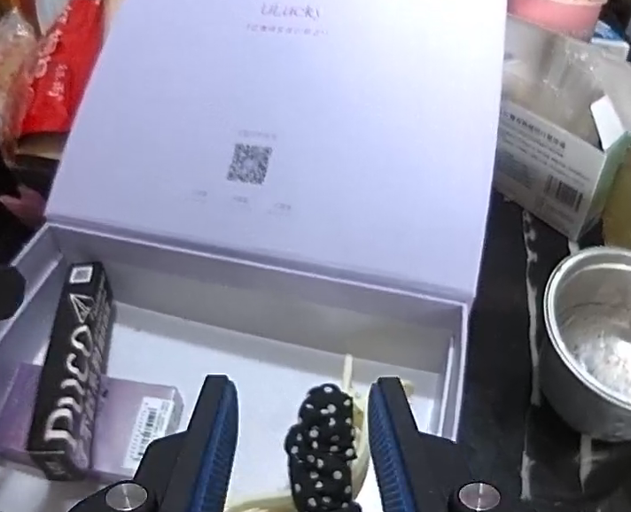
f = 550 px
From the viewpoint of this photo, the point at column 243, row 177 is 25.3 cm away.
The distance between the camera and the point at column 305, row 337 comes out to 27.1 cm.
From the point at column 441, row 337 to the point at column 335, row 279 it is 5.6 cm.
The camera sees the point at column 288, row 422 at a depth of 24.7 cm.
The point at column 441, row 337 appears at a camera distance of 24.4 cm.
The distance between the camera and the point at column 268, row 86 comes out to 26.1 cm.
Along the camera's viewing axis, the point at column 443, row 57 is 24.9 cm out.
Along the camera's viewing axis, the point at column 335, row 279 is 23.8 cm out.
